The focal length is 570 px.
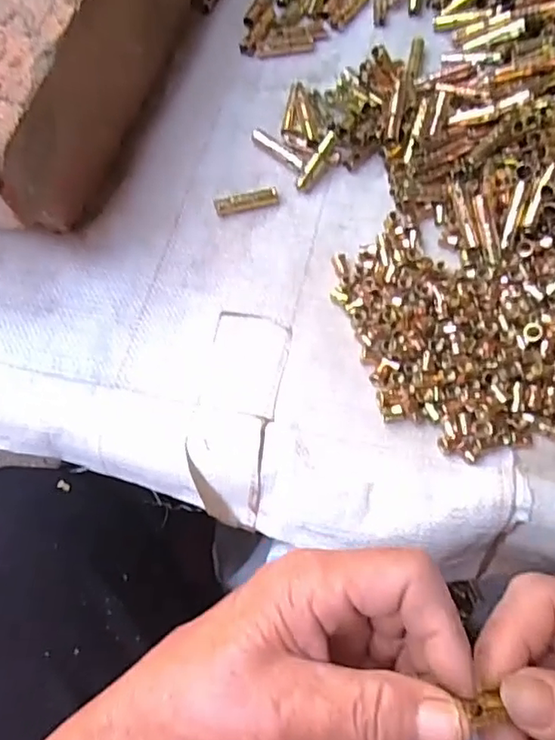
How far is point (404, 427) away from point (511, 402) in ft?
0.19

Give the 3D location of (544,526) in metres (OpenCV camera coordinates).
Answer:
(0.134, 0.078, 0.287)

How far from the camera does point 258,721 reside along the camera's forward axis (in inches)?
7.13

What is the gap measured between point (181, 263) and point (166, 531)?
159mm

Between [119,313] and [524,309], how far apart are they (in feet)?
0.76

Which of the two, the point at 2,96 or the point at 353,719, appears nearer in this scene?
the point at 353,719

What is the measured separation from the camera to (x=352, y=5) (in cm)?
41.3

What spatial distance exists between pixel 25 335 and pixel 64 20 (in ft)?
0.53

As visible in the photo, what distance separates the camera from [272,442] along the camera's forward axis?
0.30 meters

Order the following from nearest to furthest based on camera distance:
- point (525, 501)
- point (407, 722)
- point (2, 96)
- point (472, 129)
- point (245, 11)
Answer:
point (407, 722) → point (2, 96) → point (525, 501) → point (472, 129) → point (245, 11)

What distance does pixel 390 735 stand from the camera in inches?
6.92

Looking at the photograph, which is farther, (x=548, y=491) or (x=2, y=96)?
(x=548, y=491)

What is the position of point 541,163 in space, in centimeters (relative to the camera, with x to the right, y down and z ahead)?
(15.2, -11.9, 32.9)

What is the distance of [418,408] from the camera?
0.31 metres

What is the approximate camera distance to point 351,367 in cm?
32.4

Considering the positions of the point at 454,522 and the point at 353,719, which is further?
the point at 454,522

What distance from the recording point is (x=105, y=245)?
350mm

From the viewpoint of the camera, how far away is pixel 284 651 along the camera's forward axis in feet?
0.63

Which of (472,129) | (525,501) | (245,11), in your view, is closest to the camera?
(525,501)

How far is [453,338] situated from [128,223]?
207 mm

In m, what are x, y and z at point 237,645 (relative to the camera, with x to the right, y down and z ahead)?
(-0.014, 0.092, 0.193)

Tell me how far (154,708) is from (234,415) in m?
0.15

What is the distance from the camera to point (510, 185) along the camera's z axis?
33.8 centimetres
